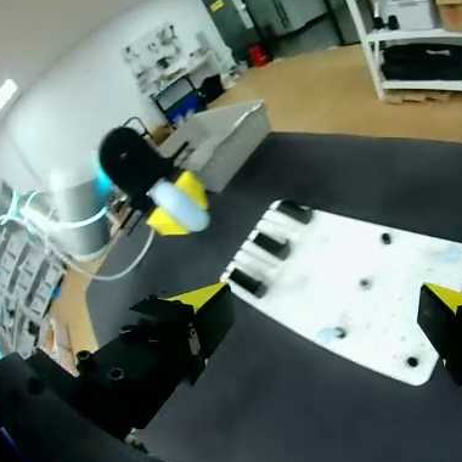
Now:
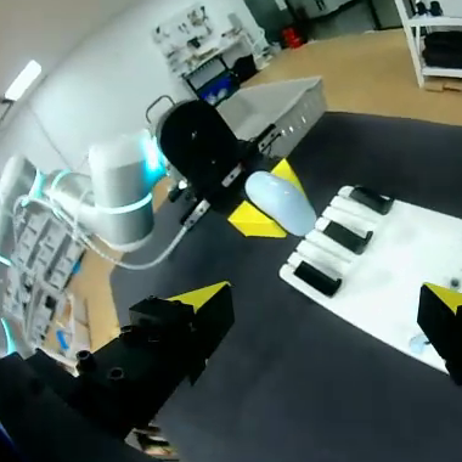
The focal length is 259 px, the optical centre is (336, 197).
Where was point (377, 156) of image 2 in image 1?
[308, 171]
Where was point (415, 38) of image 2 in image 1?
[373, 52]
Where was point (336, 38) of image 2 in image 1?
[300, 55]
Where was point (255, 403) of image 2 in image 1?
[202, 395]
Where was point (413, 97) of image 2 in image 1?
[373, 111]
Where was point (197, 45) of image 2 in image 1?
[165, 65]
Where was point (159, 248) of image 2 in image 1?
[127, 259]
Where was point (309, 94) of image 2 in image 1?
[252, 116]
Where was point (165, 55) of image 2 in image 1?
[135, 75]
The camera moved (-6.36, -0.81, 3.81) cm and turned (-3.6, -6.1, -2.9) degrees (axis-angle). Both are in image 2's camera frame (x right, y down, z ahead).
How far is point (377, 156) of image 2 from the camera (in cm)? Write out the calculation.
In image 1: (308, 171)
Lens distortion: small
Corrected for the turn = (308, 171) rotated by (3.6, 6.1, 2.9) degrees = (337, 154)
Parallax in x = 337 - 377 = -40 px
Pixels from centre = 337 - 336 = 1 px
Depth = (focal length * move right - pixels from centre * move ahead) / parallax = (259 * (-6.36) - 1 * 3.81) / (-40) = (-1647.24 - 3.81) / (-40) = -1651.05 / (-40) = 41.3 cm
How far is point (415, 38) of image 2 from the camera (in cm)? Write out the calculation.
In image 1: (373, 52)
Lens distortion: too large to triangulate
Depth by eye: about 160.5 cm
